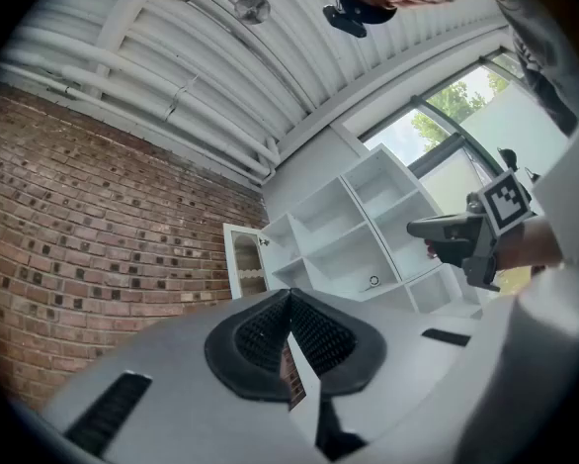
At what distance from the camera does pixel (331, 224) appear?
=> Roughly 103.7cm.
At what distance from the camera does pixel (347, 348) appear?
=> Roughly 6.0cm.
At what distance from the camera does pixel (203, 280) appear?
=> Roughly 72.5cm.
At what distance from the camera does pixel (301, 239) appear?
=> Roughly 92.1cm.
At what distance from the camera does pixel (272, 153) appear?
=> Roughly 118.8cm.
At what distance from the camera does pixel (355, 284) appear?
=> Roughly 84.8cm.
